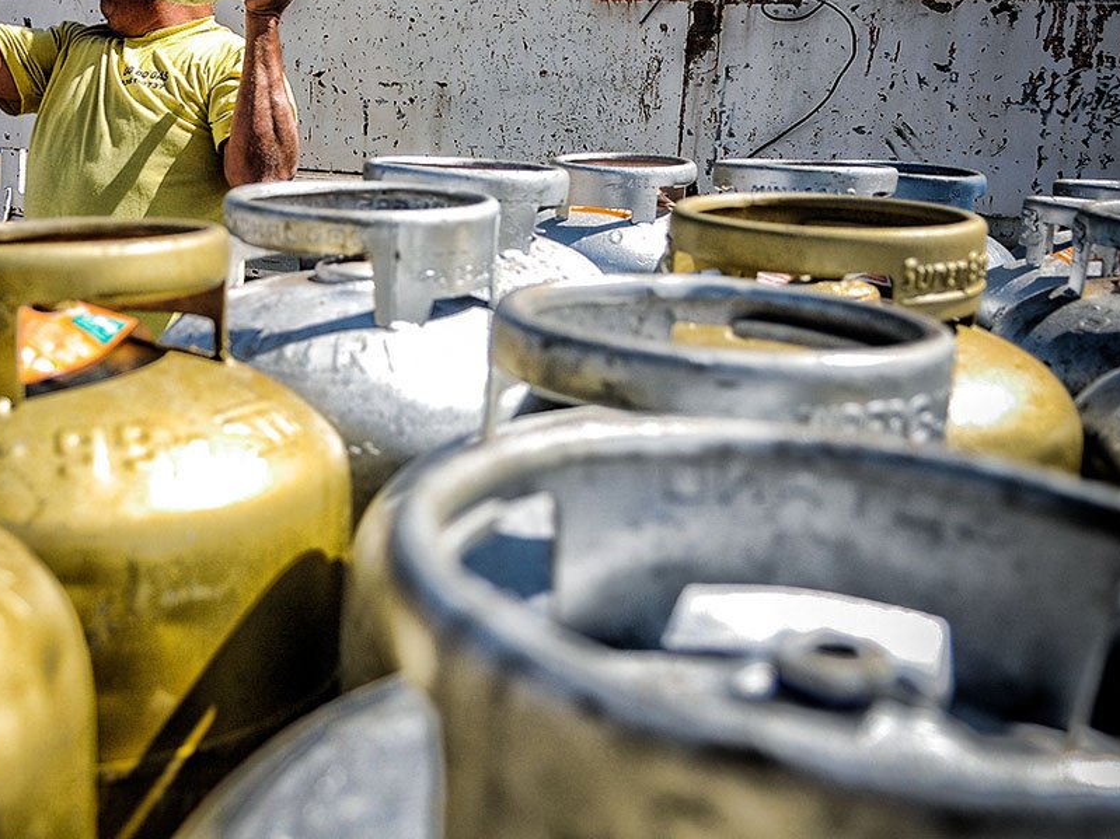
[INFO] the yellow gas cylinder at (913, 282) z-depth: 126.2 centimetres.
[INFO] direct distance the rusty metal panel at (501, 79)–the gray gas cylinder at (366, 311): 185.4 centimetres.
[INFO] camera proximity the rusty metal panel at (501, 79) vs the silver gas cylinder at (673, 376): The silver gas cylinder.
